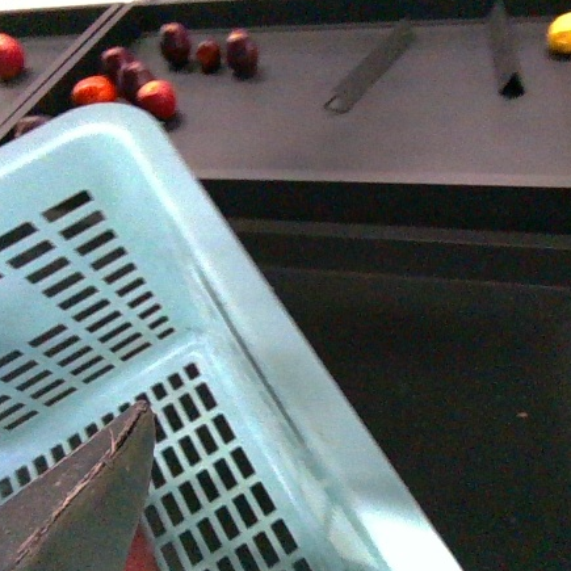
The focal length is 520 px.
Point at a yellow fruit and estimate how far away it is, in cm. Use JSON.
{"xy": [569, 30], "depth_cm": 102.2}
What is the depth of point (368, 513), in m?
0.156
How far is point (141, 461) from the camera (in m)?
0.092
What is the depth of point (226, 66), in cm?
118.6
